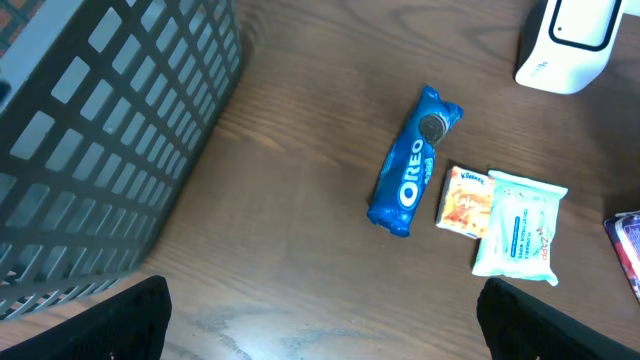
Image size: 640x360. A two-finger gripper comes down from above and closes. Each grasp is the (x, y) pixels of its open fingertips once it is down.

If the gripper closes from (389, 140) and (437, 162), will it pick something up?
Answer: Yes

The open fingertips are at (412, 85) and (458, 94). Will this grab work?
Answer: No

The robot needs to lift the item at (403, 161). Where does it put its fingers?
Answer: [[384, 145], [438, 171]]

